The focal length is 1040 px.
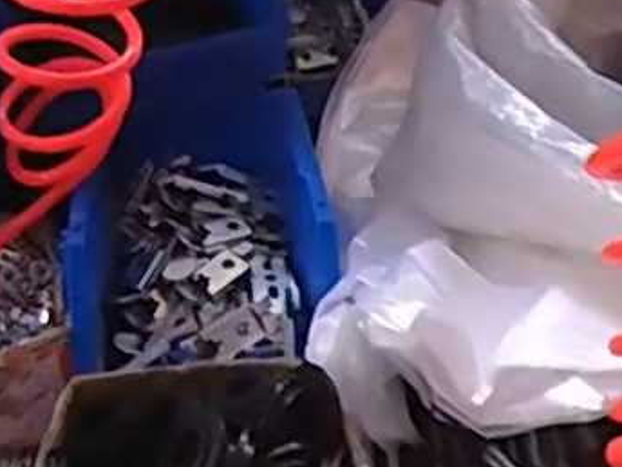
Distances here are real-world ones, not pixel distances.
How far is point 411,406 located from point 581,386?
11.2cm

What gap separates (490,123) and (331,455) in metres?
0.18

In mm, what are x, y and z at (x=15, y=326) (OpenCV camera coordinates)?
(-176, 56, 606)

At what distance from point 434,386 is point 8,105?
0.32 metres

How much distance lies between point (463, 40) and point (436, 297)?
0.20m

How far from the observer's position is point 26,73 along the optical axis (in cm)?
58.7

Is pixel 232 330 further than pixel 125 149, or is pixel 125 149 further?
pixel 125 149

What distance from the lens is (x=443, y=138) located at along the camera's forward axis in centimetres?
57.6

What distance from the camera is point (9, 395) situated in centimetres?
55.1

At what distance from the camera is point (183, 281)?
645mm

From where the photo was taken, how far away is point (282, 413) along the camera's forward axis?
1.560 ft

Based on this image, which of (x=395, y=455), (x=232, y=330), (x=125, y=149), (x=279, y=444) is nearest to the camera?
(x=279, y=444)

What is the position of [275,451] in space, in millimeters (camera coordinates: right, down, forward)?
(-16, 97, 464)

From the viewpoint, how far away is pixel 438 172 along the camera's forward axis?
0.58 meters

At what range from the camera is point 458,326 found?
48.6cm

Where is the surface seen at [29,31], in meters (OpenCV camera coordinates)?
(-0.163, -0.117, 0.590)

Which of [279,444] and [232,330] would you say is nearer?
[279,444]

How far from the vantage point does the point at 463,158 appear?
1.822ft

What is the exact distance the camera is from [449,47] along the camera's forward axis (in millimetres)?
609

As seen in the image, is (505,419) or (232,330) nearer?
(505,419)

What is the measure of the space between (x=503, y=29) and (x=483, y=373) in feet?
0.80

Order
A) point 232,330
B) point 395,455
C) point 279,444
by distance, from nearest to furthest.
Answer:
1. point 279,444
2. point 395,455
3. point 232,330

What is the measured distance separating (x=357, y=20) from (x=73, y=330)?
467 millimetres
